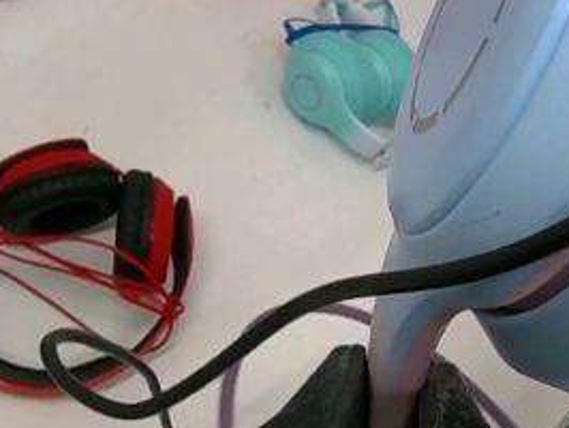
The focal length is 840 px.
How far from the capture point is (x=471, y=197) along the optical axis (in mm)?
90

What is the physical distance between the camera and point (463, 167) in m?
0.091

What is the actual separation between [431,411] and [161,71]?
0.693 meters

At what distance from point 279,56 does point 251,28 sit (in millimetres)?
37

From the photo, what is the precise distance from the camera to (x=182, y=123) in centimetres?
75.8

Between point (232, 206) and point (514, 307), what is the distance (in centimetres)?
64.1

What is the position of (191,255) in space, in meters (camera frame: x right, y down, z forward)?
(-0.066, 0.032, 0.640)

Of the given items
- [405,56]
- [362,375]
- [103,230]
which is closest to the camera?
[362,375]

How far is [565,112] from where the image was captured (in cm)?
8.1

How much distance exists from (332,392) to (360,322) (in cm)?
59.9

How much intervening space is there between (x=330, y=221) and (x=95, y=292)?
21.5cm

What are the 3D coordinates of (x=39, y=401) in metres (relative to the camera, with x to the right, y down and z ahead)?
(-0.167, 0.130, 0.606)

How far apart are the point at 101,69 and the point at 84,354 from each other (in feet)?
0.841

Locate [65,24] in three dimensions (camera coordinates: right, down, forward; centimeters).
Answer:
(-18.2, -15.9, 76.7)

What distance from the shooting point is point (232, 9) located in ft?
2.758

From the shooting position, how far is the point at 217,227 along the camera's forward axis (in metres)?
0.718

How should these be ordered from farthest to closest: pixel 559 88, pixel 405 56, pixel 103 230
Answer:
pixel 405 56 > pixel 103 230 > pixel 559 88

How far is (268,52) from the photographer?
32.72 inches

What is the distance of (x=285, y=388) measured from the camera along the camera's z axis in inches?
26.28

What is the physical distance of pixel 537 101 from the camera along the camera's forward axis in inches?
3.25

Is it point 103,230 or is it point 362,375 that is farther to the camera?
point 103,230

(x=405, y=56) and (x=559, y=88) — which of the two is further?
(x=405, y=56)
